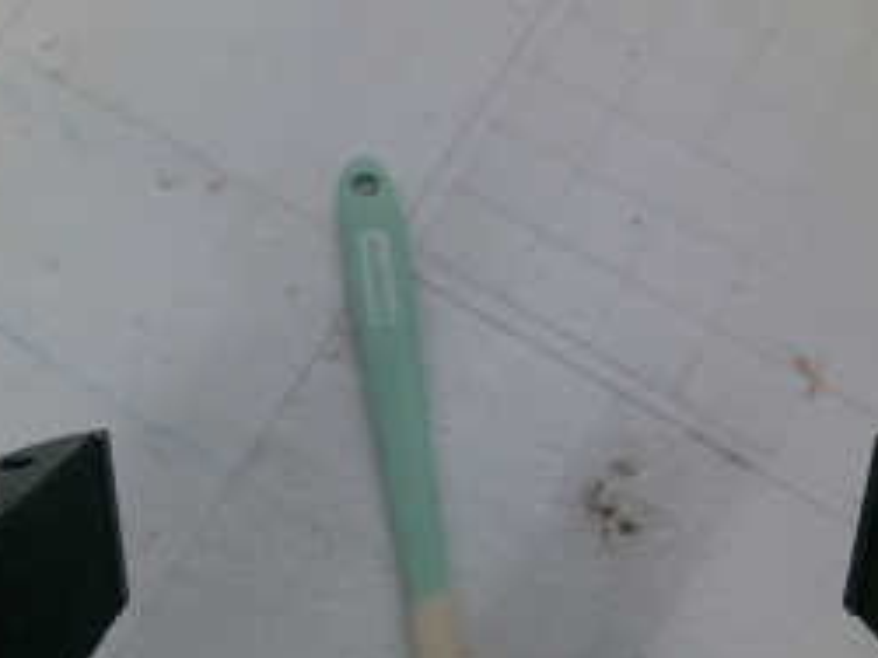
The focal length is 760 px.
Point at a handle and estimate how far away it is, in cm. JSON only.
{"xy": [376, 246], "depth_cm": 18.8}
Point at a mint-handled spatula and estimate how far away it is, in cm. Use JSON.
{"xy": [397, 383], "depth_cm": 18.0}
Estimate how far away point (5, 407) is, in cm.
18.6
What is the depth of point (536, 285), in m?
0.18
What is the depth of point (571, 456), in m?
0.18
